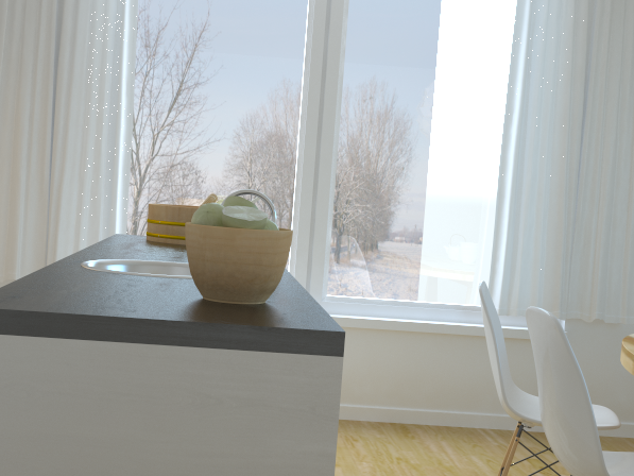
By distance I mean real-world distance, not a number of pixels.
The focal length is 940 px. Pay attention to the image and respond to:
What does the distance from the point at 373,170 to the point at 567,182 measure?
989 millimetres

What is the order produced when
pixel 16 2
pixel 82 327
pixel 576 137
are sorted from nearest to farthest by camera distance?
pixel 82 327 < pixel 16 2 < pixel 576 137

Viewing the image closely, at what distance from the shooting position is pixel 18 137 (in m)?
4.63

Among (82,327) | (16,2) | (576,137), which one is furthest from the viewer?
(576,137)

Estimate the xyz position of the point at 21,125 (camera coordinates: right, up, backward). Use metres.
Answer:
(-1.49, 0.57, -4.63)

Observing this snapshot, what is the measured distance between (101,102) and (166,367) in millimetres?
3440

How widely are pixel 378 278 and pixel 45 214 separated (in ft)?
5.84

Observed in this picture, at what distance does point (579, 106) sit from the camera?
4.94 meters

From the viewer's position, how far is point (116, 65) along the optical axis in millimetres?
4721

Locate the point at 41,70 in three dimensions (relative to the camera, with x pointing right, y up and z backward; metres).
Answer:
(-1.39, 0.85, -4.66)

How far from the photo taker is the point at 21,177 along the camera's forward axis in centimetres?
463

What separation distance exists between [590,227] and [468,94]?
94 cm

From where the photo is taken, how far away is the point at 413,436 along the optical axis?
4.76 metres

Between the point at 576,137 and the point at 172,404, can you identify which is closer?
the point at 172,404

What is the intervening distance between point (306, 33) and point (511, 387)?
228 centimetres

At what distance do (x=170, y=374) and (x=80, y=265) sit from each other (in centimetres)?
90

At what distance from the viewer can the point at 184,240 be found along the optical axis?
11.2 ft

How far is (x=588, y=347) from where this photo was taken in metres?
5.12

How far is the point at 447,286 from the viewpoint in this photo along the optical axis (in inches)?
201

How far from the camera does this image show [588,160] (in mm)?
4985

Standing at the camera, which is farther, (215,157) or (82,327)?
(215,157)

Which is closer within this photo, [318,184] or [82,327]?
[82,327]

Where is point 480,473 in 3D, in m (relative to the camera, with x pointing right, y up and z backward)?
(0.71, -1.03, -4.20)
